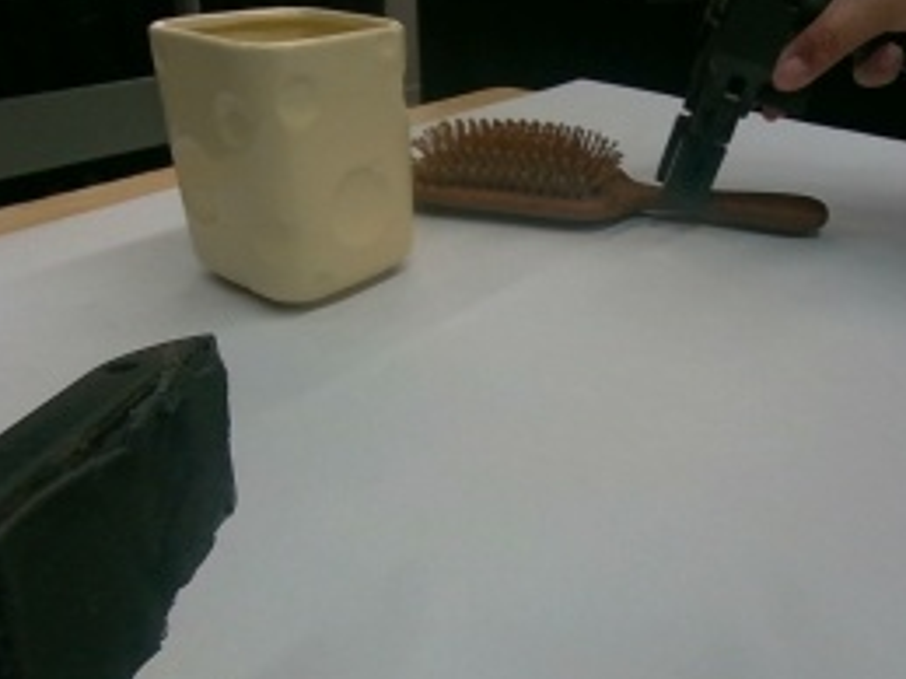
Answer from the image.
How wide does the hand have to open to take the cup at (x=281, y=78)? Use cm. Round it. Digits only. 10
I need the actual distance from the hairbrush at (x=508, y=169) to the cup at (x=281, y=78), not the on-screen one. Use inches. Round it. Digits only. 6
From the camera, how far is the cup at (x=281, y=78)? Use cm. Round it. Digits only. 28
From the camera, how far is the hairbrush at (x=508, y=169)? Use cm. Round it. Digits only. 40
